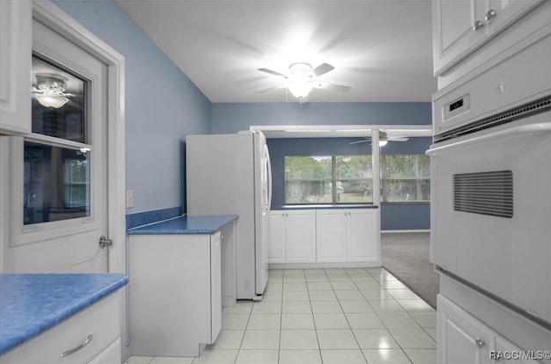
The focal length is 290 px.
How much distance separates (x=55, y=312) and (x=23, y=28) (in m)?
0.90

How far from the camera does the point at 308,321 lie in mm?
2634

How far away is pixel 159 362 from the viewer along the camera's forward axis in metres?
2.06

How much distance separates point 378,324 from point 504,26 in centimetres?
239

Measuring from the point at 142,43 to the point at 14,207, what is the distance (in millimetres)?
1664

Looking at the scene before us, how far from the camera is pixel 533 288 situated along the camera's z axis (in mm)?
790

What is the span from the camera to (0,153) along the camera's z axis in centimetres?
128

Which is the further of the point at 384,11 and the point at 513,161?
the point at 384,11

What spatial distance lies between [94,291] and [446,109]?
1521mm

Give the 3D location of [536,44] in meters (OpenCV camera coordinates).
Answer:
(0.71, -0.37, 0.80)

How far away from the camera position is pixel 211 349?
2.21 meters

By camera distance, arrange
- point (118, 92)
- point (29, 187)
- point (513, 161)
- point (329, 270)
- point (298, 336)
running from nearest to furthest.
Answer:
point (513, 161)
point (29, 187)
point (118, 92)
point (298, 336)
point (329, 270)

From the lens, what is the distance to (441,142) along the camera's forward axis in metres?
1.32

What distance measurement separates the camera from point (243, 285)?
319 cm

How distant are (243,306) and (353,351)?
1.27 metres

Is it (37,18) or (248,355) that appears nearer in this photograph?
(37,18)

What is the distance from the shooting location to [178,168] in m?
3.18

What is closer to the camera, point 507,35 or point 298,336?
point 507,35

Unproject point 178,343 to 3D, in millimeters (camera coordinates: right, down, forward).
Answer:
(-707, 1171, 2128)

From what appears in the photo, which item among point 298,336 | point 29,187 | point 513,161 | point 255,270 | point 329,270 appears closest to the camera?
point 513,161

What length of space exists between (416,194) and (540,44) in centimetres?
746

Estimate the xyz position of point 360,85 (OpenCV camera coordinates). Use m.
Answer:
(1.09, -1.24, 3.76)

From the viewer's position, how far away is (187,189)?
10.6ft
